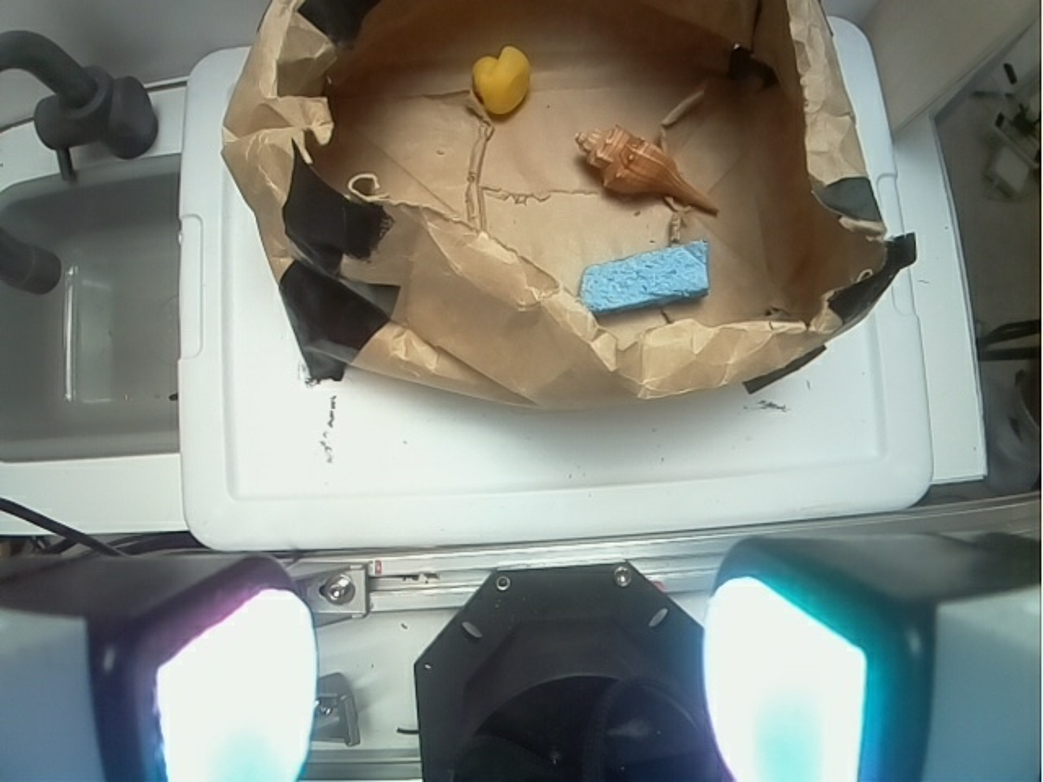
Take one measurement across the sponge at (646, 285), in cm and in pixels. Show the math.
True size ≈ 2.8 cm
Opposite edges: (639, 254), (651, 307)
Apparent size = √((651 − 639)² + (307 − 254)²) = 54 px
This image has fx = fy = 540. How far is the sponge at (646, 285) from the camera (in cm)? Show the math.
Distance = focal length × true size / apparent size = 540 × 2.8 / 54 = 28.0 cm
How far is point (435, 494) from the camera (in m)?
0.278
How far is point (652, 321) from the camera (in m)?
0.289
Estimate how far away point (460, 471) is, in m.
0.279
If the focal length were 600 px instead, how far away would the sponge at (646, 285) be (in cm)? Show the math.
Distance = focal length × true size / apparent size = 600 × 2.8 / 54 = 31.1 cm
